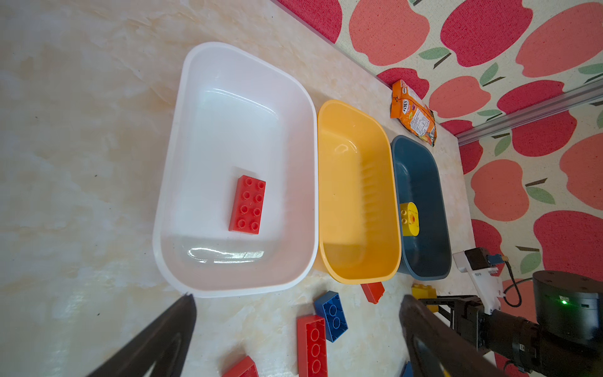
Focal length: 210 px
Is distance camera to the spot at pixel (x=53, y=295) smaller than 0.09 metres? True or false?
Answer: false
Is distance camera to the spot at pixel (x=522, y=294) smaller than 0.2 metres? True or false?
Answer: false
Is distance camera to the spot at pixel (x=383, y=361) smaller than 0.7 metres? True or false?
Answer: true
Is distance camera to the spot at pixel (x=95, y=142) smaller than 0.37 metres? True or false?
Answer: true
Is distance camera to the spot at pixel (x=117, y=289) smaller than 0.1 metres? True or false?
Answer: false
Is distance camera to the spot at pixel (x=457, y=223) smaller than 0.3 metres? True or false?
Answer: false
